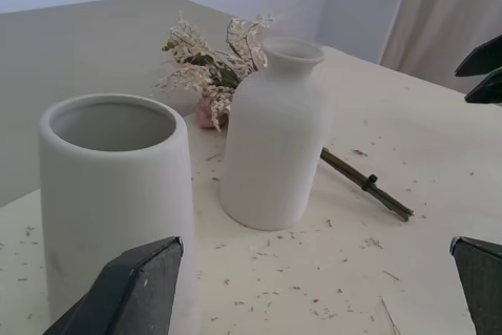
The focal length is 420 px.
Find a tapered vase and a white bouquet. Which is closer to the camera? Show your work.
Tapered vase: pixel (118, 210), depth ≈ 17.2 cm
White bouquet: pixel (212, 62), depth ≈ 43.2 cm
Comparison: 17.2 < 43.2
Closer to the camera: tapered vase
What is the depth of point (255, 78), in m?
0.292
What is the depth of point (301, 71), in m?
0.287
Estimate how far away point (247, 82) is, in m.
0.295
